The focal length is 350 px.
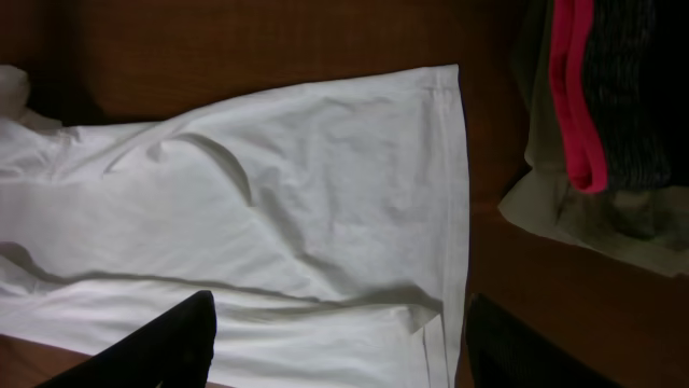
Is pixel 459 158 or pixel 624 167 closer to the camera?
pixel 624 167

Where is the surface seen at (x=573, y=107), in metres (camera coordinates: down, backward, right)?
(-0.061, -0.248, 0.166)

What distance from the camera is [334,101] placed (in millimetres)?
343

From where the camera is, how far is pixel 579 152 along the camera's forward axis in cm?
25.5

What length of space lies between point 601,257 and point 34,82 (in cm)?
61.8

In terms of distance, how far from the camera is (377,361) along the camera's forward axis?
0.337 m

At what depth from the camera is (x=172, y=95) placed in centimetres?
37.2

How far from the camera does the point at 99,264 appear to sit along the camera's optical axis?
0.384m

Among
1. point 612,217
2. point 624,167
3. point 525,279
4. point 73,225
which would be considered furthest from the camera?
point 73,225

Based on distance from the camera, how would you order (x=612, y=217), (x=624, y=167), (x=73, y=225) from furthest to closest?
(x=73, y=225)
(x=612, y=217)
(x=624, y=167)

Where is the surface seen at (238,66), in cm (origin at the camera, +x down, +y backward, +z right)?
(-13.0, -35.9, -10.6)

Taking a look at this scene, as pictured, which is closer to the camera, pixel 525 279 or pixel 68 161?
pixel 525 279

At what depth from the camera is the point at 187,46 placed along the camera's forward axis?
1.209 ft

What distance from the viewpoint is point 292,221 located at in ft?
1.145

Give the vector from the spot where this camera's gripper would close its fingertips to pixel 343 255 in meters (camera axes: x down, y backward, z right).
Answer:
(0.027, -0.246, 0.003)

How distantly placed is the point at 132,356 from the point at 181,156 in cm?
34.2

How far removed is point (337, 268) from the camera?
34.2 cm

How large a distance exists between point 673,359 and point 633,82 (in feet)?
0.787

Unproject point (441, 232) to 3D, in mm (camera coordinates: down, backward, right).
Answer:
(37, -326, 94)

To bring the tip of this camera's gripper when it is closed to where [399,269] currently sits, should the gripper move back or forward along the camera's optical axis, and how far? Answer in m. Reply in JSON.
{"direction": "forward", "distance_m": 0.238}

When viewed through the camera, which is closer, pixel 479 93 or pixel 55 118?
pixel 479 93

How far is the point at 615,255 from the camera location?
0.259 meters

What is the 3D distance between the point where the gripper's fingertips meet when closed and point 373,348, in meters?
0.270

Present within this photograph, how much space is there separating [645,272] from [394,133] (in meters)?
0.249

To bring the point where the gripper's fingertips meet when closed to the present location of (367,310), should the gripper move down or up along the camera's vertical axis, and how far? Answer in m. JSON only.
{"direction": "down", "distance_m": 0.079}

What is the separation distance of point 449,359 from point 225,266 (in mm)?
237

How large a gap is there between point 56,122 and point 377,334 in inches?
16.65
